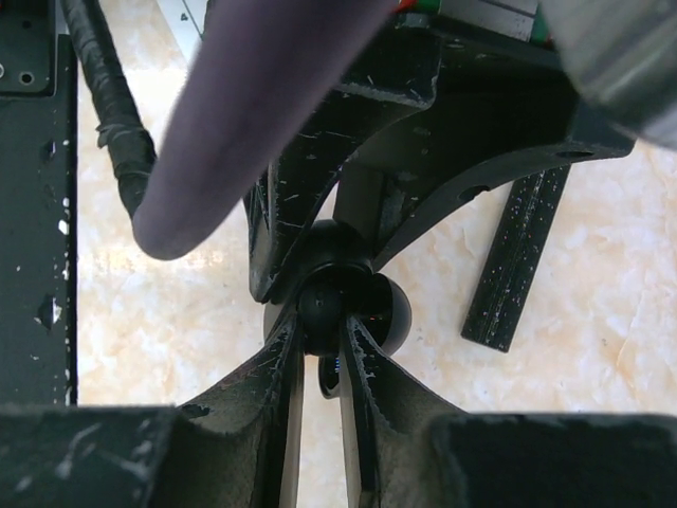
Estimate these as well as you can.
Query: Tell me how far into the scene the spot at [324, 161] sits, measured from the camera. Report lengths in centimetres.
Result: Close to 10.5cm.
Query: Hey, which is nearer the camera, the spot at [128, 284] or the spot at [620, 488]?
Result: The spot at [620, 488] is the nearer one.
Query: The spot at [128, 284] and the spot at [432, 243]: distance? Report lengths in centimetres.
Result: I'd say 24.2cm.
